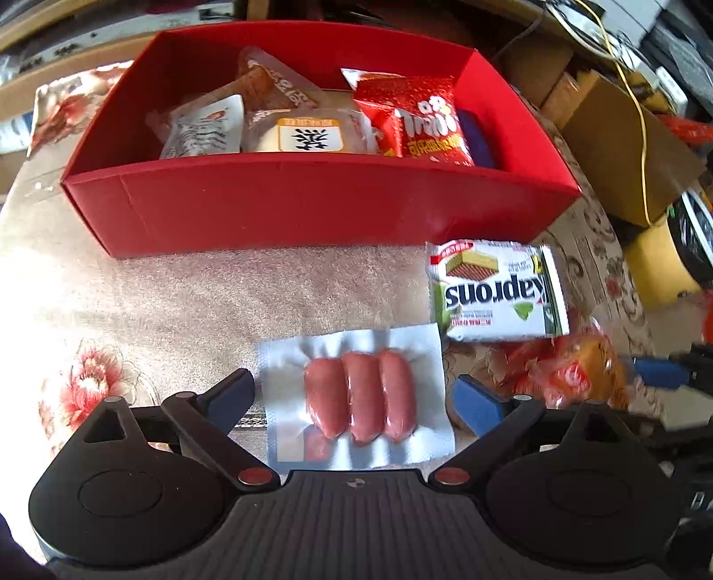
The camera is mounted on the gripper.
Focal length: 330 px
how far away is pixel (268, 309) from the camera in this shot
About 6.6 inches
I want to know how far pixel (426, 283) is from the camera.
About 7.6 inches
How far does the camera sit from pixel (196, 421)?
About 3.2 inches
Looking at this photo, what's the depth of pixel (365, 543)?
About 1.6 inches
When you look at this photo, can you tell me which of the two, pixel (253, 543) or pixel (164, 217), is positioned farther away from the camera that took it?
Pixel (164, 217)
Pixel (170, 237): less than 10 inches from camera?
Yes
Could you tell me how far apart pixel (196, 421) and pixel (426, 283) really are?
About 5.9 inches
